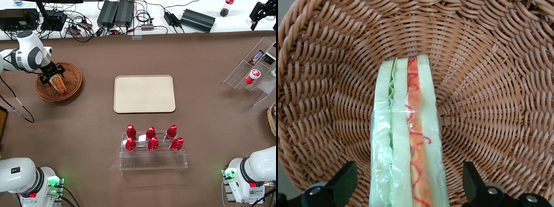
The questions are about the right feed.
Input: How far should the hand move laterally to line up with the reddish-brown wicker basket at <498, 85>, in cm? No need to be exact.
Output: Right 9 cm
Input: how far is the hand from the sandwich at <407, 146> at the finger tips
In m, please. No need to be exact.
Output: 0.05 m
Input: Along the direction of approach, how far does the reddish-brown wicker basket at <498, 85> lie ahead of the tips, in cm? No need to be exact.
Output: 4 cm
